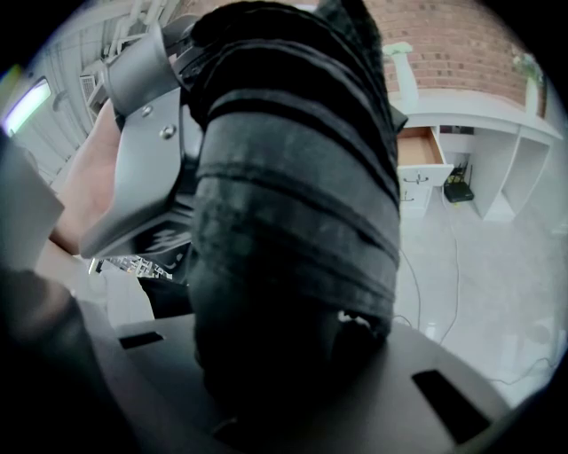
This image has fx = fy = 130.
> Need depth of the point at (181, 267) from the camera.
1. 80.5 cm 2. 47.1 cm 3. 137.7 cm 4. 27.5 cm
3
